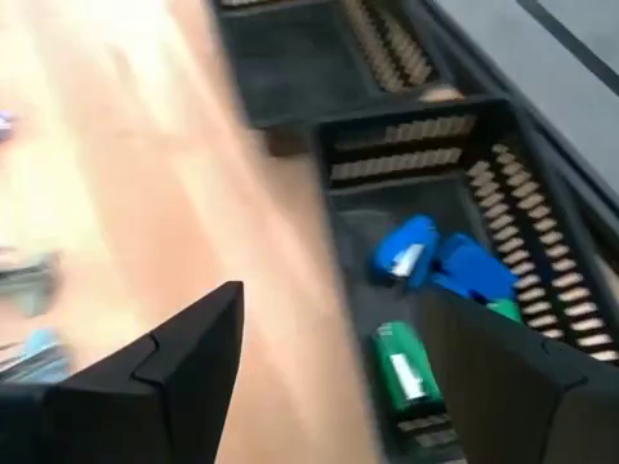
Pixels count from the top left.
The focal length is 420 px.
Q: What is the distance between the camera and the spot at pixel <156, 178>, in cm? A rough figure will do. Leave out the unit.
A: 24
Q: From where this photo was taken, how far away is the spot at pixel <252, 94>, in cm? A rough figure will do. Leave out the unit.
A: 27
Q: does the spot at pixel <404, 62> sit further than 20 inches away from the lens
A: nope
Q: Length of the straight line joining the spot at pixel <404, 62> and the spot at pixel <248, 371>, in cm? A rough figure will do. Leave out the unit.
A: 20
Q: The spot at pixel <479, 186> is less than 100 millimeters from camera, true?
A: nope
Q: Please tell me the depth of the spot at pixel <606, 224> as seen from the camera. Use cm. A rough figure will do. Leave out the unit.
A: 23
